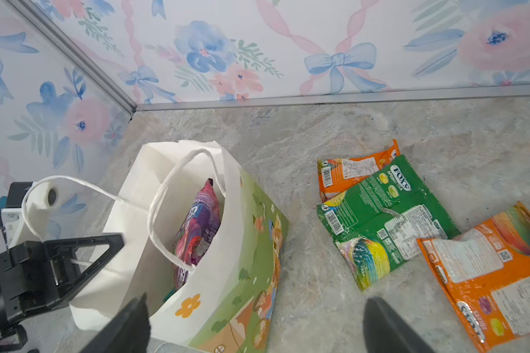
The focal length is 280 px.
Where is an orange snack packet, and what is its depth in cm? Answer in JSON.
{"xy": [504, 273], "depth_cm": 34.7}
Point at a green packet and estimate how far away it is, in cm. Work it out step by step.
Pixel: (387, 212)
Endpoints: (338, 248), (431, 193)
Size in pixels = sqrt((431 - 338)**2 + (248 - 193)**2) = 108 px
Physical size ~ 16.5 cm
Depth = focal length * physical size / size in pixels = 280 * 16.5 / 108 = 42.8 cm
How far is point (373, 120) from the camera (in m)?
0.563
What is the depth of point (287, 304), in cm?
45.6
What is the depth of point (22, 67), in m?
0.689
